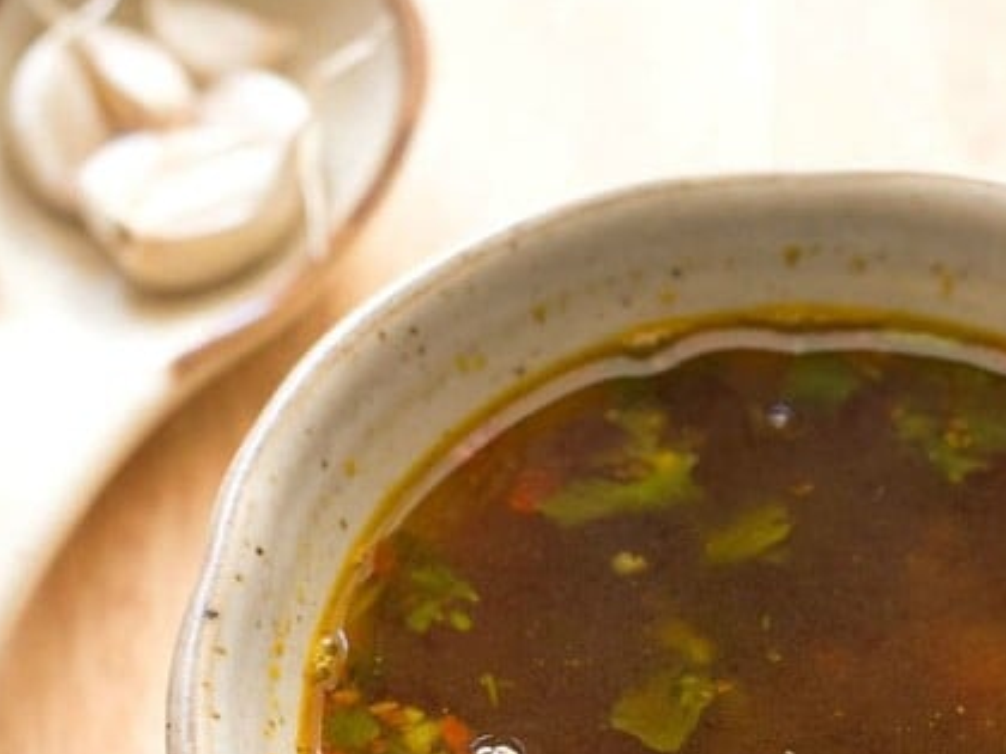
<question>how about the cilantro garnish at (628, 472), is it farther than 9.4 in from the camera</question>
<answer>yes</answer>
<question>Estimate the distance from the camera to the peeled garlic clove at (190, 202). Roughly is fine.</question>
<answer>about 15 in</answer>
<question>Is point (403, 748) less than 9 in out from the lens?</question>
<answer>no</answer>
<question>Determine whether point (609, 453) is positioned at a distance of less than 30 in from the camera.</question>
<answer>yes</answer>
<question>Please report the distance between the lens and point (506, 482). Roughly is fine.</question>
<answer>about 14 in</answer>
